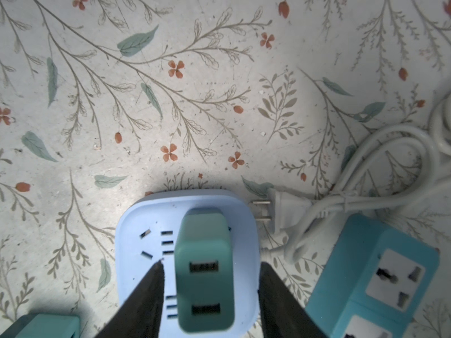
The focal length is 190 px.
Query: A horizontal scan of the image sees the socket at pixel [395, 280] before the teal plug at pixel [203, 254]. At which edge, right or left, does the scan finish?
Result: left
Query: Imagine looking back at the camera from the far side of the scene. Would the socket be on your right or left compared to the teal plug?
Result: left
